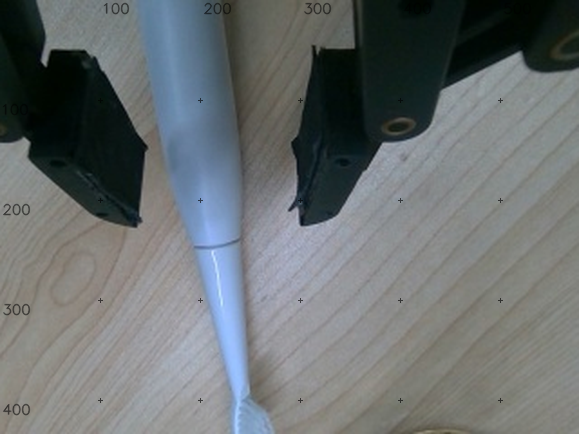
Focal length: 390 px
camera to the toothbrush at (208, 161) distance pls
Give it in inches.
4.7 inches.
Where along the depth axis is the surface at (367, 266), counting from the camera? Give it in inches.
5.7 inches.
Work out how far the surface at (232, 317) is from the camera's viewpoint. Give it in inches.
5.3 inches.
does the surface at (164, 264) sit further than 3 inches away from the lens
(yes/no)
Yes.
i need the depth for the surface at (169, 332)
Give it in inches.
5.8 inches.
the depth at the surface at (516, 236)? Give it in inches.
5.6 inches.
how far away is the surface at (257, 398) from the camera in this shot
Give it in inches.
6.0 inches.
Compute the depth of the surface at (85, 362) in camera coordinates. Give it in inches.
5.8 inches.
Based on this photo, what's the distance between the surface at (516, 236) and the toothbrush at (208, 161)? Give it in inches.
4.3 inches.
